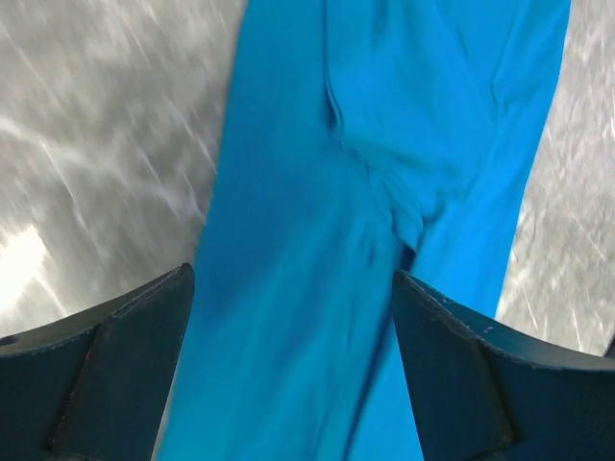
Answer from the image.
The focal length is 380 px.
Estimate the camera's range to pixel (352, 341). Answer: Around 0.223 m.
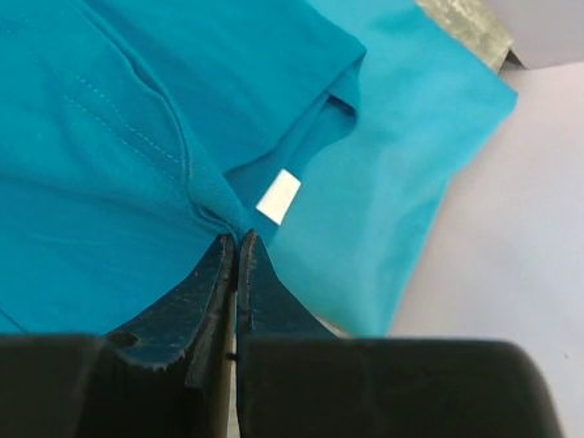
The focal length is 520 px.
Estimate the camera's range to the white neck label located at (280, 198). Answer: Around 0.254 m.
